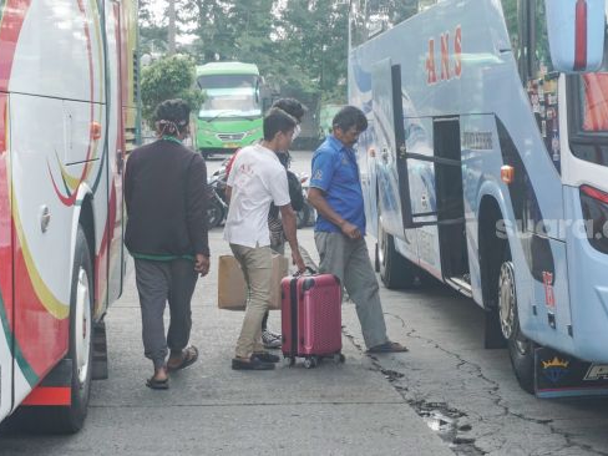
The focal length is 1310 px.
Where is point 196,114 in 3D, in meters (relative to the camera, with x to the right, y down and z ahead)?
(-3.73, -3.94, 45.21)

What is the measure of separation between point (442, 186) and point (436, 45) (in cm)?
106

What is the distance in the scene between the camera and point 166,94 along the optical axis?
33526 mm

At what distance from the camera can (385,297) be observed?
1274 cm

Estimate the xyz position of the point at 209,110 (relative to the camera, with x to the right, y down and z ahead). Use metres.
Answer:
(-3.40, -4.26, 47.31)

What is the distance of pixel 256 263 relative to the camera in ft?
28.8

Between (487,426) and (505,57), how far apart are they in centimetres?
217

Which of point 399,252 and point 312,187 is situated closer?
point 312,187

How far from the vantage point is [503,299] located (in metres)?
8.07

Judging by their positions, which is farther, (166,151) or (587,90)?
(166,151)

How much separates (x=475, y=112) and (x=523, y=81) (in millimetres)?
1320

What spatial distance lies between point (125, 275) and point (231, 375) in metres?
1.25

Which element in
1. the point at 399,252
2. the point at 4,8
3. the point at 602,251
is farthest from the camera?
the point at 399,252

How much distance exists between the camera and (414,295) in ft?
42.0

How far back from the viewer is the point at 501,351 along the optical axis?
31.1 feet

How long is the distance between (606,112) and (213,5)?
63.0m

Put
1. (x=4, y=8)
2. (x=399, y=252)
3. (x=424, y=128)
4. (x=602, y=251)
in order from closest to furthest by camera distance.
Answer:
1. (x=4, y=8)
2. (x=602, y=251)
3. (x=424, y=128)
4. (x=399, y=252)

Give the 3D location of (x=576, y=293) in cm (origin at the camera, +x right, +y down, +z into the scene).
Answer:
(130, 31, 626)

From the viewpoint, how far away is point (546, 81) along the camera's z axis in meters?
6.70

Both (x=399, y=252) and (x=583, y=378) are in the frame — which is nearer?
(x=583, y=378)

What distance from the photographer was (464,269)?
9678 mm

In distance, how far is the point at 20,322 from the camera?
528cm

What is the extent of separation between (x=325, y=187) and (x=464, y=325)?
233cm
